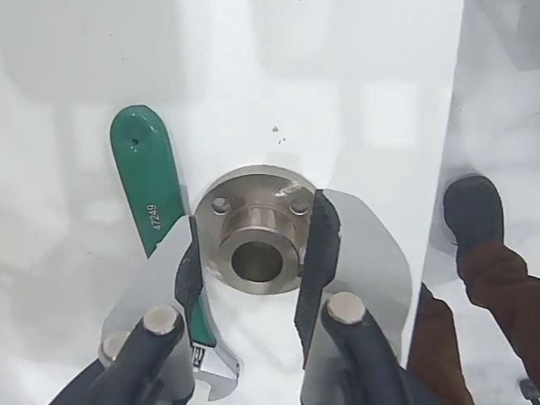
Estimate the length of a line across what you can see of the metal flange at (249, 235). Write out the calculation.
Real size ≈ 4.7 cm
Edge pixels: (242, 290), (260, 165)
Apparent size = √((260 - 242)² + (290 - 165)²) = 126 px
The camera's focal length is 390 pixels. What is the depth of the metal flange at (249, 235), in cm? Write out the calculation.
Depth = focal length × real size / apparent size = 390 × 4.7 / 126 = 14.5 cm
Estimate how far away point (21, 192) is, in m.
0.164
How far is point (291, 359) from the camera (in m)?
0.198
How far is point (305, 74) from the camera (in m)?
0.124
